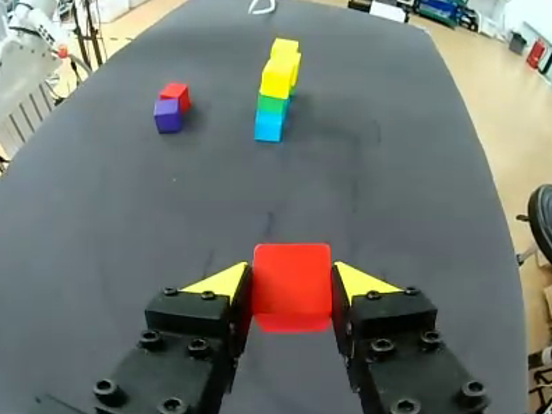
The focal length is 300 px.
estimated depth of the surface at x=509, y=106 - 189.0 cm
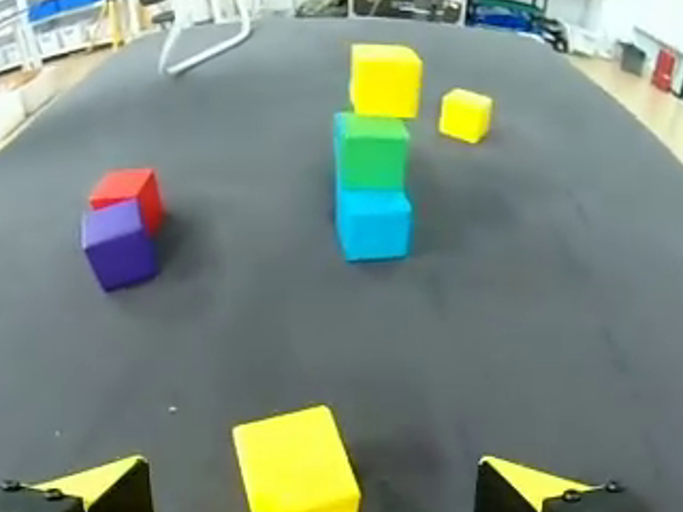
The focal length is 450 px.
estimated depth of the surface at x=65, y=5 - 330.5 cm
